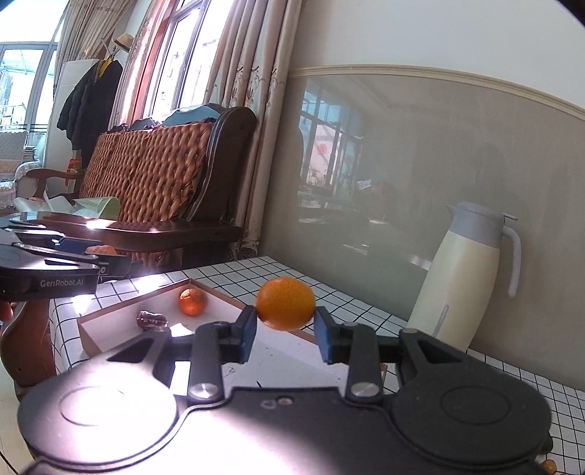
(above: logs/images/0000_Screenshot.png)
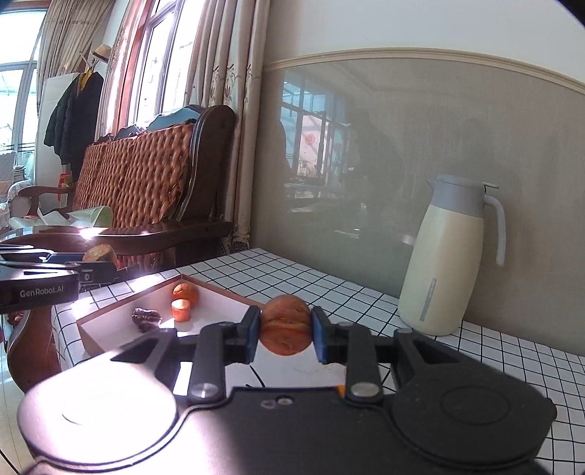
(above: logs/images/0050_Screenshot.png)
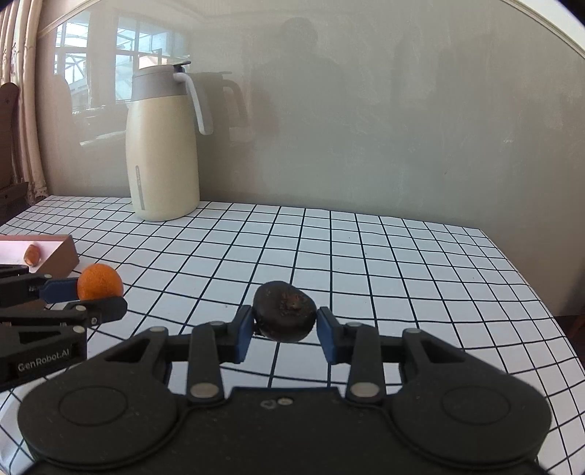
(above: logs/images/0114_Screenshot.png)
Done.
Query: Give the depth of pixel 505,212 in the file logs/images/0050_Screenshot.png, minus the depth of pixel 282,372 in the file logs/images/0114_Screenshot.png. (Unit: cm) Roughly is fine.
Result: 20 cm.
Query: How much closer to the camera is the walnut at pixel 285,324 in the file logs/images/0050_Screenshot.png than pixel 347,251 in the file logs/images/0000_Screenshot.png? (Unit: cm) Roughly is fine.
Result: 53 cm.
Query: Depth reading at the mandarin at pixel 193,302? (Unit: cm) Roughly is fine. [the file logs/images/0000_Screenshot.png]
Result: Approximately 39 cm.
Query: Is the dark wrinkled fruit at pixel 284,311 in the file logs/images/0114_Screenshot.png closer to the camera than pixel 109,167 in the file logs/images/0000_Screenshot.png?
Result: Yes.
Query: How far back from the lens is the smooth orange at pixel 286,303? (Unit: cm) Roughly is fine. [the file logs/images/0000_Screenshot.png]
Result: Approximately 14 cm.
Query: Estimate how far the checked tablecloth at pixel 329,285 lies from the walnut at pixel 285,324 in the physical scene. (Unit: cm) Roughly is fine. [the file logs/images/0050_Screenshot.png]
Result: Approximately 48 cm.
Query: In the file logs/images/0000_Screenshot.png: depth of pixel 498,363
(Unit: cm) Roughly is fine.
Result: Approximately 39 cm.
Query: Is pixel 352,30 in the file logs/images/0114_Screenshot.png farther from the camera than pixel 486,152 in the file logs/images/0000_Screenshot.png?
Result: No.
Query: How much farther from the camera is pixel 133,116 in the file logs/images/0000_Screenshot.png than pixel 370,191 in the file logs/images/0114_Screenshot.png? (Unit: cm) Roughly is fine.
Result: 109 cm.
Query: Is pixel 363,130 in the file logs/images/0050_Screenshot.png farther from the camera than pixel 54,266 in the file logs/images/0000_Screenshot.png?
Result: Yes.
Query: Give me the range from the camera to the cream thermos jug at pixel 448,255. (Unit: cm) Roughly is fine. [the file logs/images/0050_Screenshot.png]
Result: Approximately 38 cm.
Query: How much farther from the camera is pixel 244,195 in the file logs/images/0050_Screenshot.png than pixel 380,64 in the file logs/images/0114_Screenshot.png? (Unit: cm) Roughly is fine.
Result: 39 cm.
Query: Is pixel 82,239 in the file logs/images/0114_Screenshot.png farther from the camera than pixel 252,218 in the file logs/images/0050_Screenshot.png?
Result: No.
